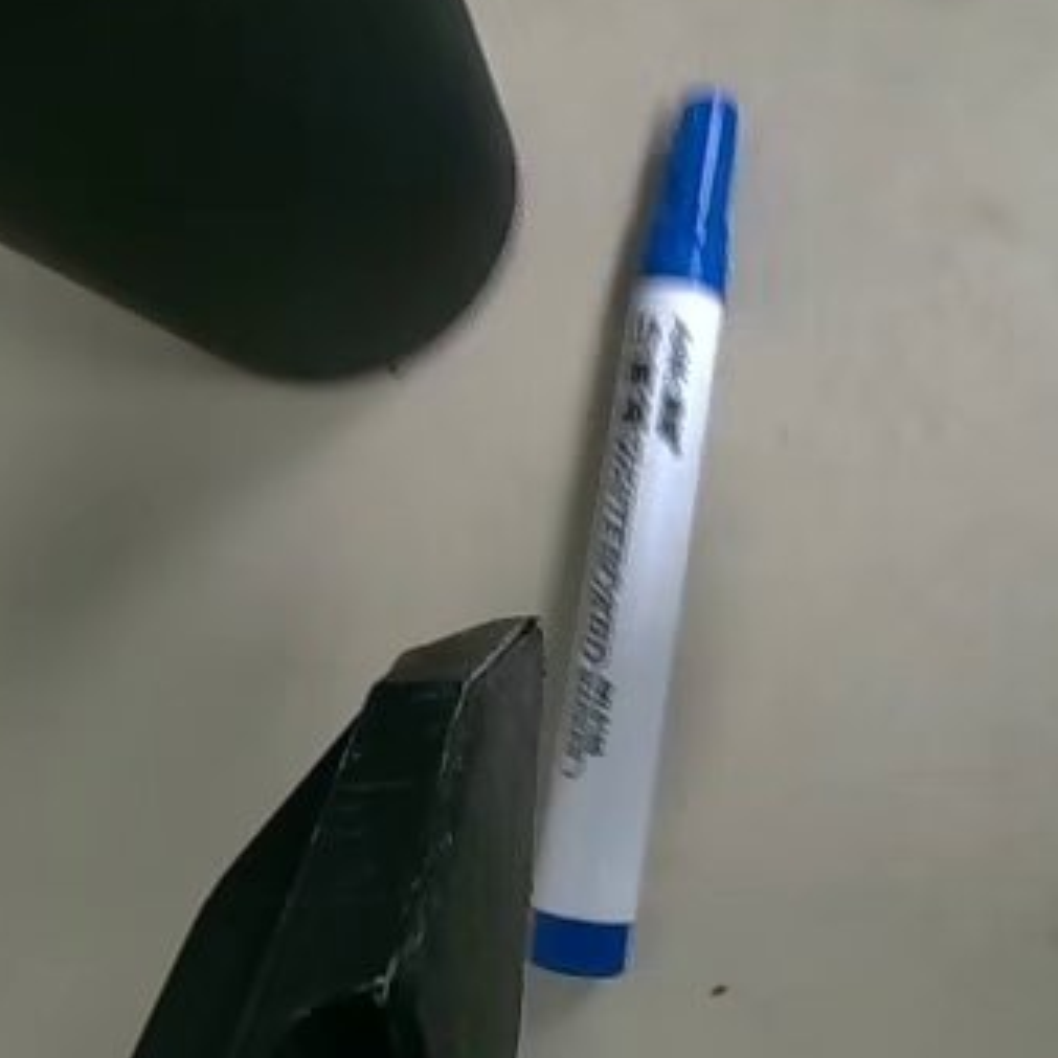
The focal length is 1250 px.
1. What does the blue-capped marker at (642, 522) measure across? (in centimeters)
Maybe 1.3 centimeters.
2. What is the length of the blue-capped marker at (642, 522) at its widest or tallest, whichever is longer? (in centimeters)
12.4 centimeters or so.
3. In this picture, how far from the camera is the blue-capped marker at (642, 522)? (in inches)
It's about 6.7 inches away.
